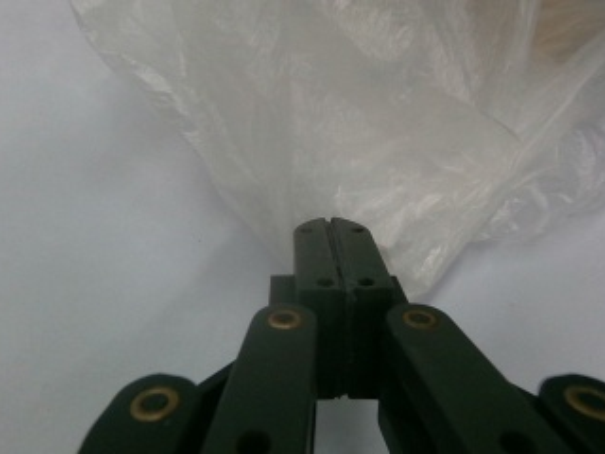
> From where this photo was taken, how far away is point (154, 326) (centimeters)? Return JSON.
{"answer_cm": 11}
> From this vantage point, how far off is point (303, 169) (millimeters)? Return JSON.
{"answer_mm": 122}
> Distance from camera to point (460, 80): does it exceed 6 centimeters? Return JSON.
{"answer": true}
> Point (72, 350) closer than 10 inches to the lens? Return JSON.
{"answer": true}
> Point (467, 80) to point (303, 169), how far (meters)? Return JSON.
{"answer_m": 0.08}
